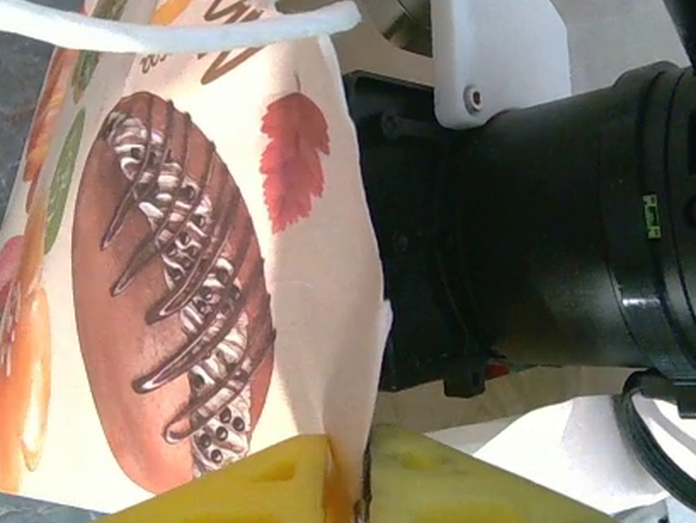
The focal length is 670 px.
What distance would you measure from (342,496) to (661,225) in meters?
0.069

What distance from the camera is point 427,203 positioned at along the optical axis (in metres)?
0.138

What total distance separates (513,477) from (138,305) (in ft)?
0.269

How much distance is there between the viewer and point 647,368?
0.416ft

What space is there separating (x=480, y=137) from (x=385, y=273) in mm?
37

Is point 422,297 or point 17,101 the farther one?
point 17,101

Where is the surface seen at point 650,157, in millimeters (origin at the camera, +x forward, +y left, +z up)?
(110, -51, 17)

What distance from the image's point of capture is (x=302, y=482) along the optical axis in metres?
0.076

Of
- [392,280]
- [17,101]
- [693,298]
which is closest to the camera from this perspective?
[693,298]

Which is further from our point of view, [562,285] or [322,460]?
[562,285]

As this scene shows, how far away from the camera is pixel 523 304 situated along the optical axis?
13.1 cm

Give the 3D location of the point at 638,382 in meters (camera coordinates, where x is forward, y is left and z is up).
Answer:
(0.134, -0.058, -0.024)

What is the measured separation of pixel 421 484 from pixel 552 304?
6.1cm

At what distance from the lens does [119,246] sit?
0.446ft

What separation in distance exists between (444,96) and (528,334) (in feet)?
0.169

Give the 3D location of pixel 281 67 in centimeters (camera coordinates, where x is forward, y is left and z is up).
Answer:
(10.3, 1.0, 3.0)

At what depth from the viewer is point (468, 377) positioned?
14.1 centimetres

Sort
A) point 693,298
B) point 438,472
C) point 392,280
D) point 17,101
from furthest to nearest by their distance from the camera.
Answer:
point 17,101, point 392,280, point 693,298, point 438,472

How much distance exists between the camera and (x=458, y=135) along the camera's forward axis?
0.143m

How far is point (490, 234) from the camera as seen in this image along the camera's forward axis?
13.2 cm

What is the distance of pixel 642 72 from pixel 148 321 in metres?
0.104

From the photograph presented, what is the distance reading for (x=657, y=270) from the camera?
0.111 meters
